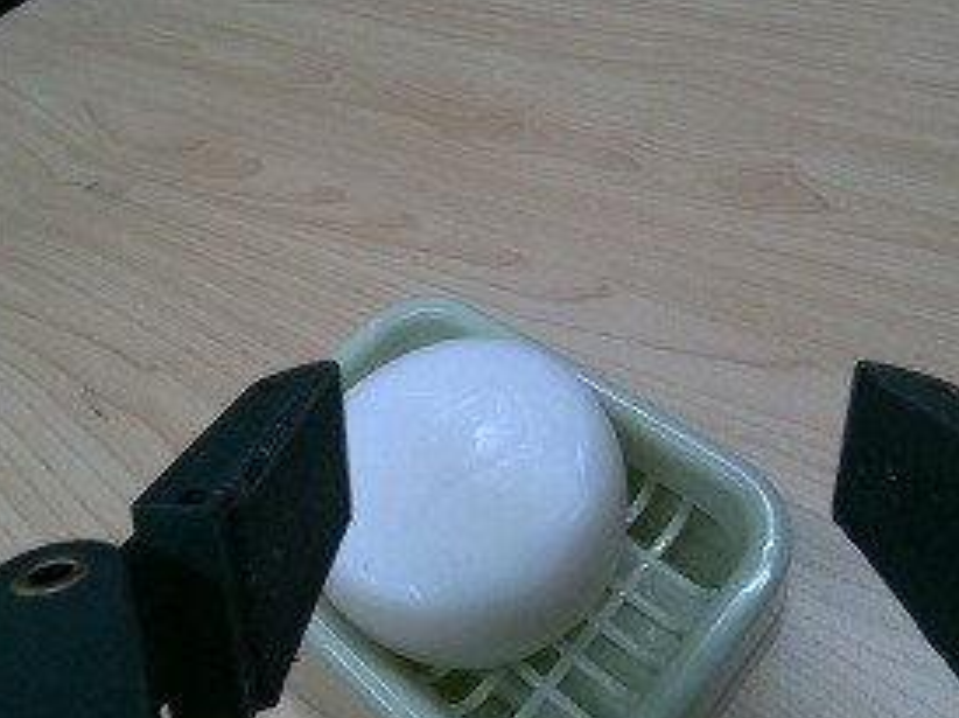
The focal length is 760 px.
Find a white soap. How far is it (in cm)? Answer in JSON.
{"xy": [477, 551], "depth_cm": 13.6}
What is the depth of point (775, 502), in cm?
15.2
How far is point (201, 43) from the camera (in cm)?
39.3
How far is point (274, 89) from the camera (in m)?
0.352
